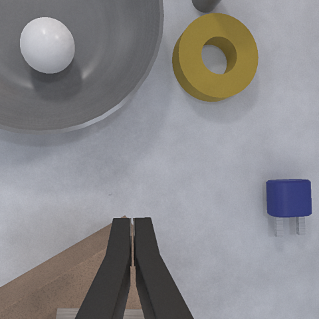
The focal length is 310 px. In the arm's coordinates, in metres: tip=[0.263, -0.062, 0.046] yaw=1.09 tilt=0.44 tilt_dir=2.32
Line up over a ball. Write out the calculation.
Ball: pixel (47, 45)
Where the gripper would land: (112, 205)
Error right in the image ≈ -0.048 m
Error up in the image ≈ 0.118 m
Image right, in the arm's axes = (cos(yaw), sin(yaw)) = (cos(1.09), sin(1.09)) = (0.462, 0.887)
Image up, in the arm's axes = (-sin(yaw), cos(yaw)) = (-0.887, 0.462)
Move = error right × image right + error up × image up = -0.048 × (0.462, 0.887) + 0.118 × (-0.887, 0.462) = (-0.127, 0.012) m
New position = tip + move = (0.263, -0.062) + (-0.127, 0.012) = (0.136, -0.050) m
Distance to move = √((-0.127)² + 0.012²) = 0.128 m
Already lined up (within 0.02 m)? 0.128 ≥ 0.02, so no
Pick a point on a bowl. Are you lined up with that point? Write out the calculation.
Bowl: pixel (24, 96)
Where the gripper would land: (112, 205)
Error right in the image ≈ -0.069 m
Error up in the image ≈ 0.089 m
Image right, in the arm's axes = (cos(yaw), sin(yaw)) = (cos(1.09), sin(1.09)) = (0.462, 0.887)
Image up, in the arm's axes = (-sin(yaw), cos(yaw)) = (-0.887, 0.462)
Move = error right × image right + error up × image up = -0.069 × (0.462, 0.887) + 0.089 × (-0.887, 0.462) = (-0.111, -0.020) m
New position = tip + move = (0.263, -0.062) + (-0.111, -0.020) = (0.152, -0.082) m
Distance to move = √((-0.111)² + (-0.020)²) = 0.113 m
Lined up (within 0.02 m)? 0.113 ≥ 0.02, so no
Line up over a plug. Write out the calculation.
Plug: pixel (289, 203)
Where the gripper would land: (112, 205)
Error right in the image ≈ 0.149 m
Error up in the image ≈ -0.001 m
Image right, in the arm's axes = (cos(yaw), sin(yaw)) = (cos(1.09), sin(1.09)) = (0.462, 0.887)
Image up, in the arm's axes = (-sin(yaw), cos(yaw)) = (-0.887, 0.462)
Move = error right × image right + error up × image up = 0.149 × (0.462, 0.887) + (-0.001) × (-0.887, 0.462) = (0.070, 0.132) m
New position = tip + move = (0.263, -0.062) + (0.070, 0.132) = (0.333, 0.070) m
Distance to move = √(0.070² + 0.132²) = 0.149 m
Already lined up (within 0.02 m)? 0.149 ≥ 0.02, so no
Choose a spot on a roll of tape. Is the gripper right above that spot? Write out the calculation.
Roll of tape: pixel (233, 51)
Where the gripper would land: (112, 205)
Error right in the image ≈ 0.105 m
Error up in the image ≈ 0.132 m
Image right, in the arm's axes = (cos(yaw), sin(yaw)) = (cos(1.09), sin(1.09)) = (0.462, 0.887)
Image up, in the arm's axes = (-sin(yaw), cos(yaw)) = (-0.887, 0.462)
Move = error right × image right + error up × image up = 0.105 × (0.462, 0.887) + 0.132 × (-0.887, 0.462) = (-0.069, 0.154) m
New position = tip + move = (0.263, -0.062) + (-0.069, 0.154) = (0.194, 0.092) m
Distance to move = √((-0.069)² + 0.154²) = 0.169 m
Lined up (within 0.02 m)? 0.169 ≥ 0.02, so no
